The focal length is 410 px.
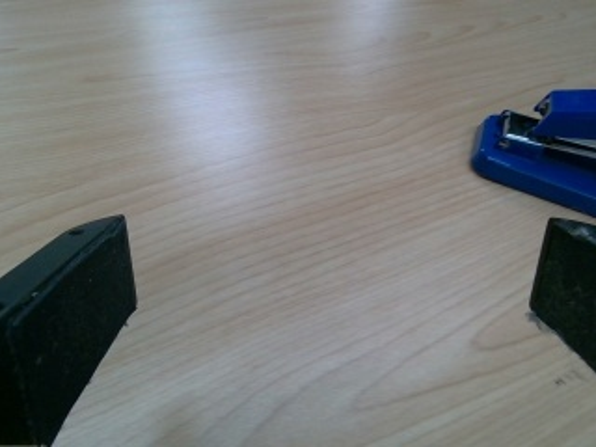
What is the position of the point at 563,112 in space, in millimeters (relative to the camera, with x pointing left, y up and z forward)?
(-124, 52, 189)

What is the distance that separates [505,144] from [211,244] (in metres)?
0.155

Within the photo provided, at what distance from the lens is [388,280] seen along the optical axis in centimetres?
16.0

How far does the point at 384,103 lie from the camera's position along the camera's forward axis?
248mm

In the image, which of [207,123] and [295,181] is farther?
[207,123]

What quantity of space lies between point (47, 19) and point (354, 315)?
0.299 m

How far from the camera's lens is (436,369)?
0.137 metres

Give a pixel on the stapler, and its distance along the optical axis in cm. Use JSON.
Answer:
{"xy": [578, 153], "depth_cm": 20.6}

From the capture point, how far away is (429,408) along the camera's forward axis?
128mm

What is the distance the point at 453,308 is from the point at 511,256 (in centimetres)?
4.3

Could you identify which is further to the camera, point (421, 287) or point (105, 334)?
point (421, 287)

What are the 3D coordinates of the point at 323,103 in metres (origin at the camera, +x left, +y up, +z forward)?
(-0.015, 0.072, 0.242)

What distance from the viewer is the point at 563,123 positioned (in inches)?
7.55

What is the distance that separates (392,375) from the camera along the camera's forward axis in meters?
0.134

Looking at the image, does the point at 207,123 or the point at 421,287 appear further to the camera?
the point at 207,123

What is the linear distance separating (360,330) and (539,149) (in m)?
0.136

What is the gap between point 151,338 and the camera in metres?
0.134

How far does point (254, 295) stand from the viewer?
0.149 meters
